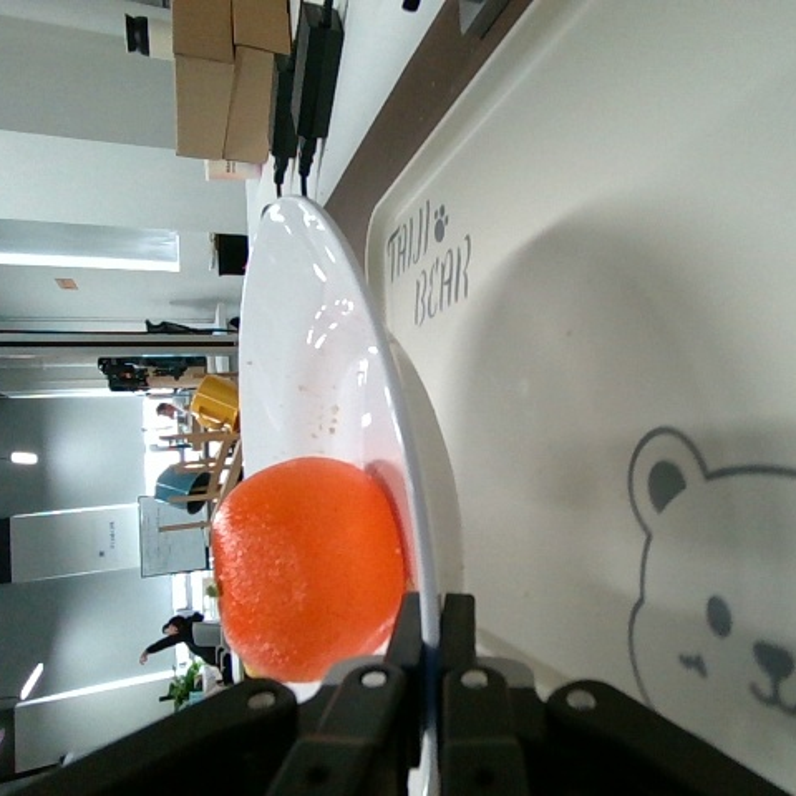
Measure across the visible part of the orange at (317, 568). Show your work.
Actual size ≈ 5.8 cm
Edge pixels: (216, 581), (403, 558)
Apparent size = √((403 − 216)² + (581 − 558)²) = 188 px
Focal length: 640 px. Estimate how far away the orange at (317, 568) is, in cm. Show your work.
Depth = focal length × actual size / apparent size = 640 × 5.8 / 188 = 19.7 cm
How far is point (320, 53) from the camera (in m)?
0.55
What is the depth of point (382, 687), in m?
0.12
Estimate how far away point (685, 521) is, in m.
0.17
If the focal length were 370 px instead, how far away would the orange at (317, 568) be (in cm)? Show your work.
Depth = focal length × actual size / apparent size = 370 × 5.8 / 188 = 11.4 cm
